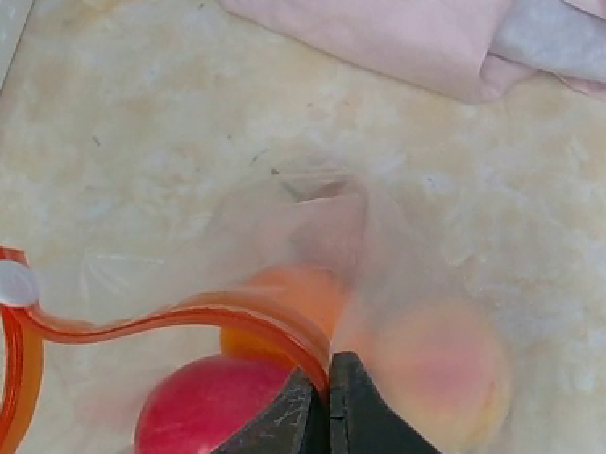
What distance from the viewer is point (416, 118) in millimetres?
401

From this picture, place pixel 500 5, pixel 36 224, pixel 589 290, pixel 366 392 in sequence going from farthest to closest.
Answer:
pixel 36 224
pixel 589 290
pixel 500 5
pixel 366 392

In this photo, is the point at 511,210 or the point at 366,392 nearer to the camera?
the point at 366,392

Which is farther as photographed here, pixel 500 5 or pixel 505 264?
pixel 505 264

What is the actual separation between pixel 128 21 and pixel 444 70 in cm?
20.7

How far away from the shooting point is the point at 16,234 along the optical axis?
0.401 m

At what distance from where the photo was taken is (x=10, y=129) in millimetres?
415

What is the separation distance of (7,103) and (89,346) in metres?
0.165

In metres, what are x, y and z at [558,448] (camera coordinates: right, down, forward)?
(0.152, 0.131, 0.356)

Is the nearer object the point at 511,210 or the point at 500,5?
the point at 500,5

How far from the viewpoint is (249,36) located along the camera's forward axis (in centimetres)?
41.9

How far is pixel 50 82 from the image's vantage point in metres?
0.420

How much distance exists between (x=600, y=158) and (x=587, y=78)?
0.169 ft

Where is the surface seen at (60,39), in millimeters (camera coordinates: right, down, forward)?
(-155, -120, 425)

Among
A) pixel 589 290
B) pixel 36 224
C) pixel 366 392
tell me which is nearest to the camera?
pixel 366 392

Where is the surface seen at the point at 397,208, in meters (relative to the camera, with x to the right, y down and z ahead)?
(0.059, -0.011, 0.390)

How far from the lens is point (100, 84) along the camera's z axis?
0.418 meters

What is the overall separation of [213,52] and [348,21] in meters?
0.095

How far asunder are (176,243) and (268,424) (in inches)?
12.10

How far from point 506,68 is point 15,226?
317mm

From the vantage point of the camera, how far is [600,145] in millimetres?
391

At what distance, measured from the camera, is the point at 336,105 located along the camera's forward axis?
406 mm

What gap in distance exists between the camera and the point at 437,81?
38.0 centimetres
